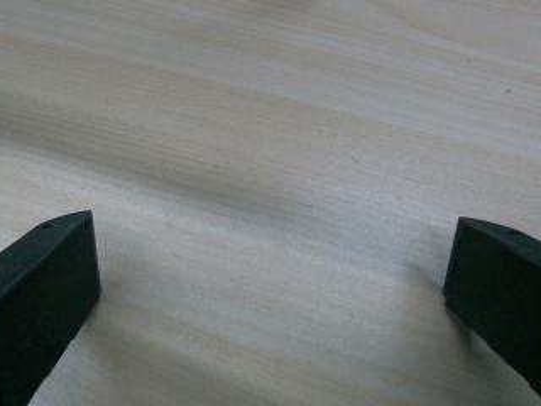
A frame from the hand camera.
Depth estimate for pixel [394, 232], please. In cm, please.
Around 11.0 cm.

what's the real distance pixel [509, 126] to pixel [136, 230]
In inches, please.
Around 5.0 in.

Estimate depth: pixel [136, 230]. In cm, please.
Around 10.3 cm.

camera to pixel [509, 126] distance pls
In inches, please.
Around 5.2 in.

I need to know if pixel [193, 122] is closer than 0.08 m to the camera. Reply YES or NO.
NO.

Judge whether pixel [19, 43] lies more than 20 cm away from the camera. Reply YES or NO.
NO.

